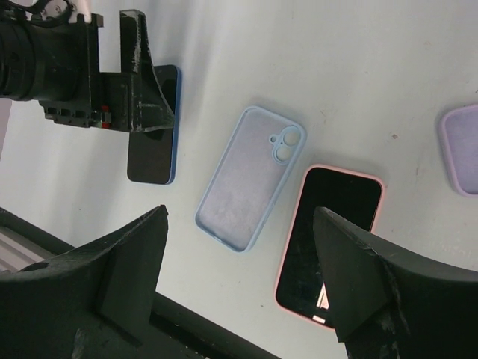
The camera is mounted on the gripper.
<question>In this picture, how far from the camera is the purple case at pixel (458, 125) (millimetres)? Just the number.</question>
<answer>247</answer>
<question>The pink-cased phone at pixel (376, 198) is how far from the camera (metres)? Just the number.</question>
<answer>0.263</answer>
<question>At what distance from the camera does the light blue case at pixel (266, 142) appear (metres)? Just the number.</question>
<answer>0.317</answer>
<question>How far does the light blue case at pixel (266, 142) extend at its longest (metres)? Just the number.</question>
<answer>0.153</answer>
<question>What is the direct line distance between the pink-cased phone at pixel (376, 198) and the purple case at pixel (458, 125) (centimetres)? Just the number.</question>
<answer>9.2</answer>
